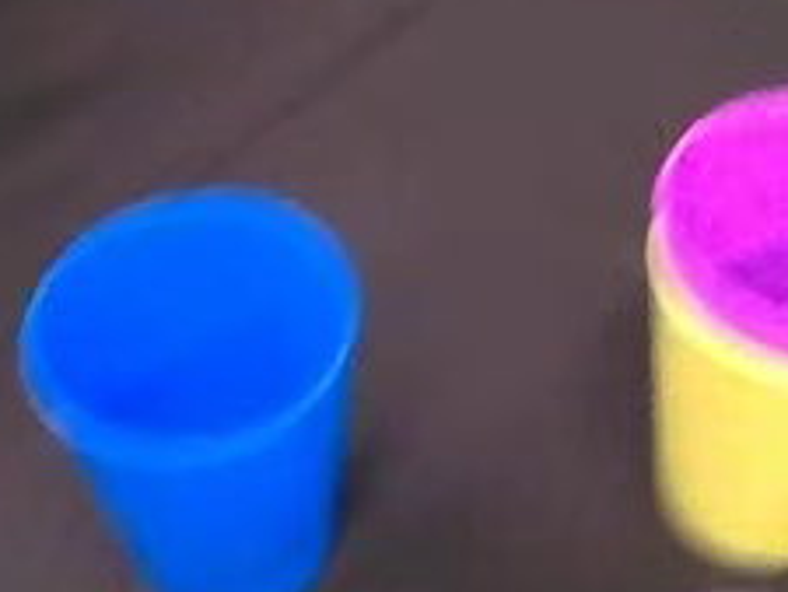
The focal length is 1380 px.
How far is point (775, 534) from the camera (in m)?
0.30
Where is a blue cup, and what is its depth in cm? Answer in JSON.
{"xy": [190, 334], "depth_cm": 30.9}
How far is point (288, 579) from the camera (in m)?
0.30
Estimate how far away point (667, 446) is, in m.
0.31
